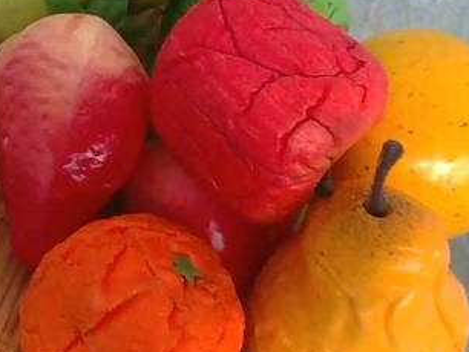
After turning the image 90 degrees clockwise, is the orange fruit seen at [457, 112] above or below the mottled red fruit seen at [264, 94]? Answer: below
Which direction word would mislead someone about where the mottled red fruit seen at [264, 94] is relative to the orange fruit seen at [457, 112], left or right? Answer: right
